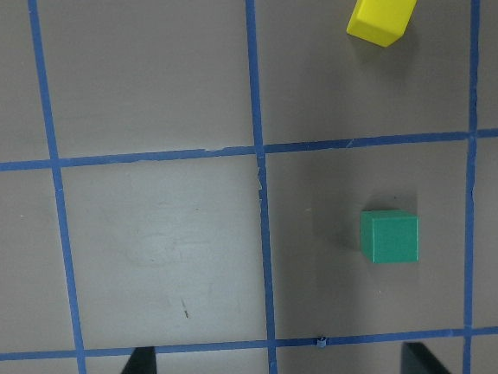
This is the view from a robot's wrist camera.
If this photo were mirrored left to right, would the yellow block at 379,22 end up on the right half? no
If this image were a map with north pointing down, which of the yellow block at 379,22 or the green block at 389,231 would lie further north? the green block
